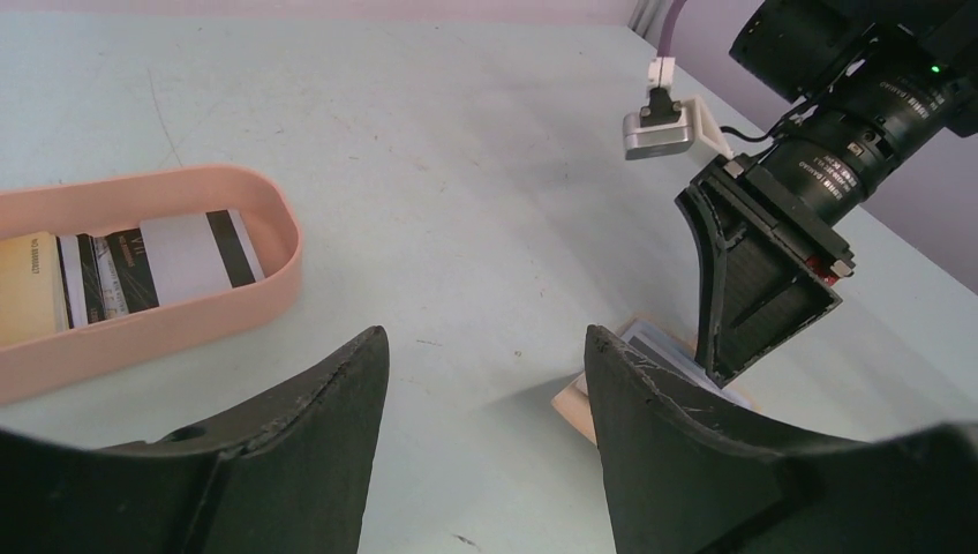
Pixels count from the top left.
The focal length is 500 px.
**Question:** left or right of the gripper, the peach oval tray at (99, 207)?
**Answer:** Hmm, left.

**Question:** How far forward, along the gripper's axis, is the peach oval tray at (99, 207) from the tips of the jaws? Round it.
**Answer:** Roughly 13 cm.

